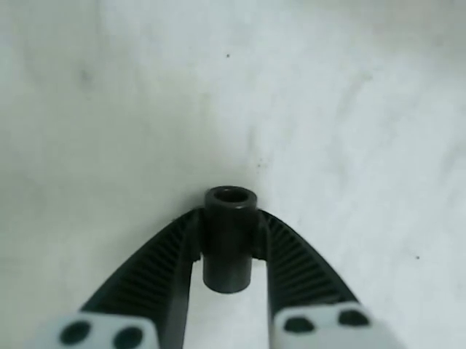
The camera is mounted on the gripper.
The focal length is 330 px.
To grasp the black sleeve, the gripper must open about 0.021 m.
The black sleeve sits 0.119 m from the camera.
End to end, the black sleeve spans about 0.040 m.
